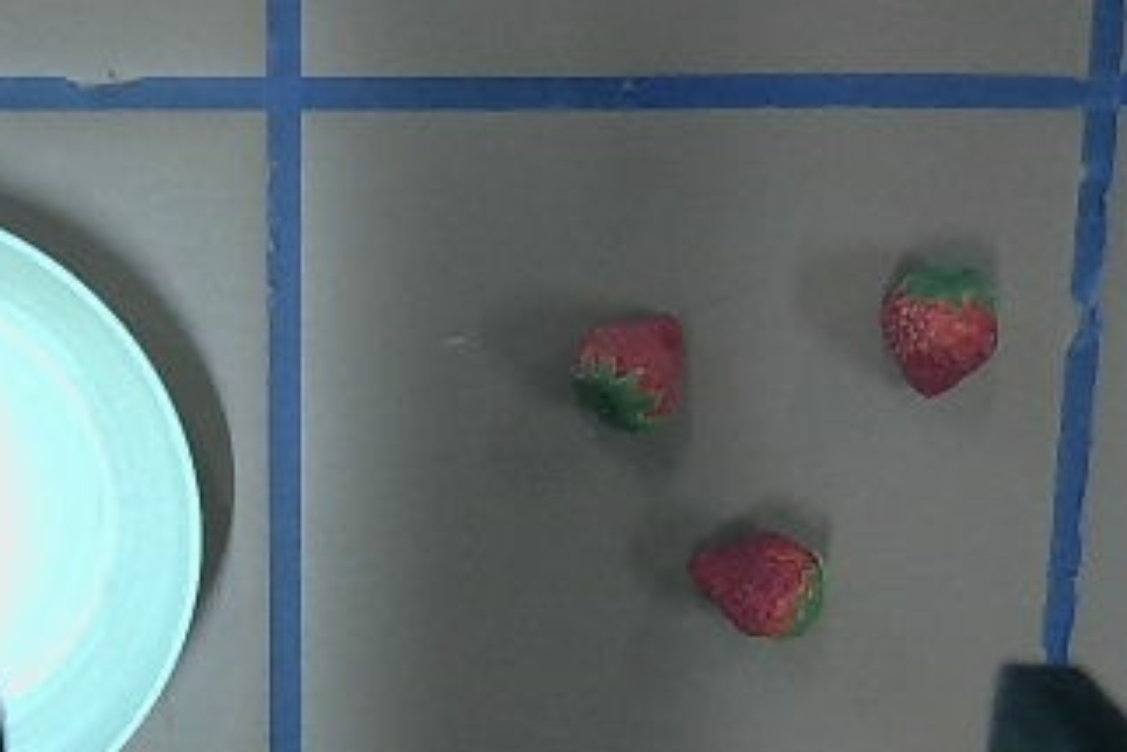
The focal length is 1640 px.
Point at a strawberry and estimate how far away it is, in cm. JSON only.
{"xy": [943, 313], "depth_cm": 45.7}
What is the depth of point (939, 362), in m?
0.46
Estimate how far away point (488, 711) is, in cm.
50.6
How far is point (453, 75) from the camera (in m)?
0.47
